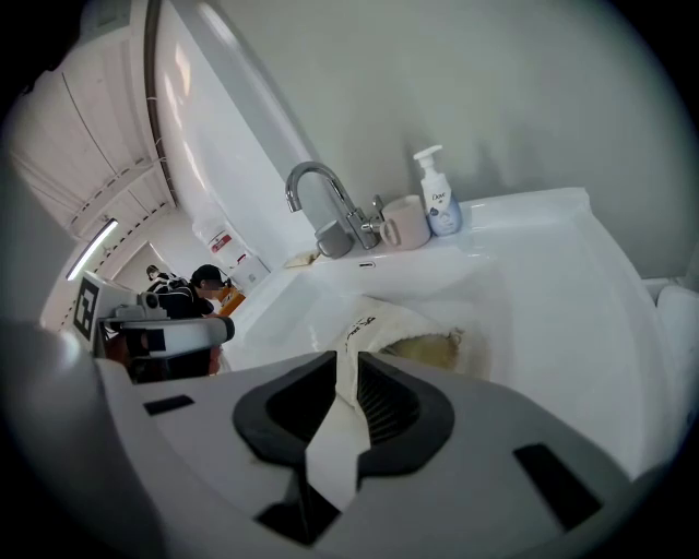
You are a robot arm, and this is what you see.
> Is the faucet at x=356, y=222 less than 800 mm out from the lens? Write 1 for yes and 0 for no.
1
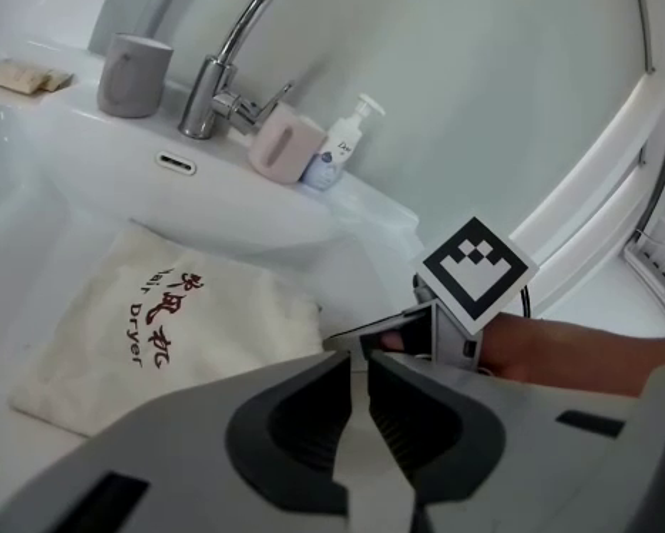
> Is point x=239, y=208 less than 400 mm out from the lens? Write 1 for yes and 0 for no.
1
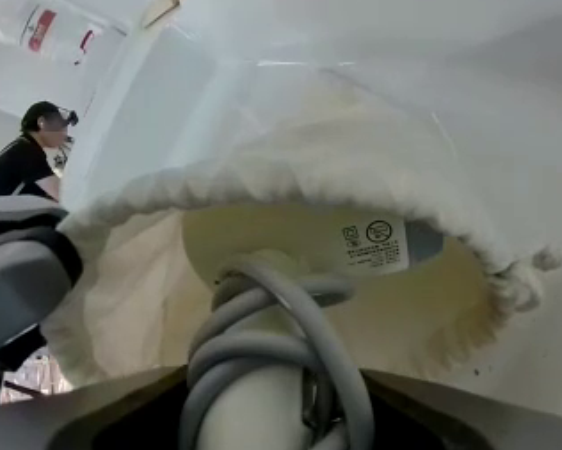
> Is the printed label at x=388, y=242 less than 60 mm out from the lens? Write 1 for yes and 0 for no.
0
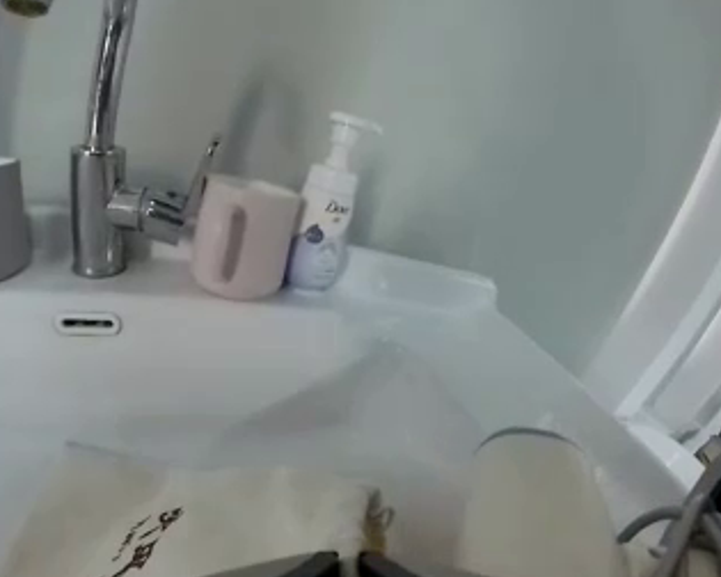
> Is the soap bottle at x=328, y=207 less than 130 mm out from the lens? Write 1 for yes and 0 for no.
0
